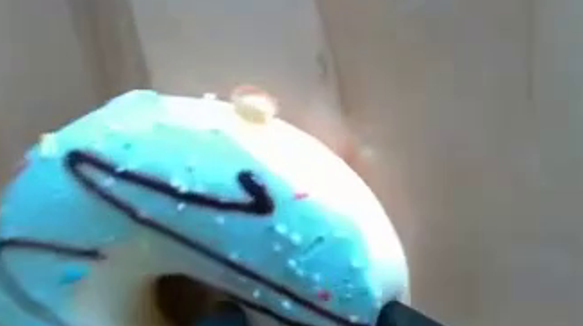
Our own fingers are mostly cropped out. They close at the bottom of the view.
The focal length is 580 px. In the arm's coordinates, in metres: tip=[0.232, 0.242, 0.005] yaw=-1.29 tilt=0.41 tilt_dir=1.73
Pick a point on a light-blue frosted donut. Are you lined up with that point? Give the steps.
Light-blue frosted donut: at (191, 287)
Where the gripper would land: (319, 324)
Error right in the image: about -0.024 m
Error up in the image: about 0.007 m
Image right, in the arm's axes = (cos(yaw), sin(yaw)) = (cos(-1.29), sin(-1.29)) = (0.277, -0.961)
Image up, in the arm's axes = (-sin(yaw), cos(yaw)) = (0.961, 0.277)
Move = error right * image right + error up * image up = -0.024 * (0.277, -0.961) + 0.007 * (0.961, 0.277) = (0.000, 0.025) m
Goal = tip + move = (0.232, 0.242) + (0.000, 0.025) = (0.232, 0.267) m
Length of the move = sqrt(0.000^2 + 0.025^2) = 0.025 m
Lined up (within 0.02 m)? 0.025 >= 0.02, so no
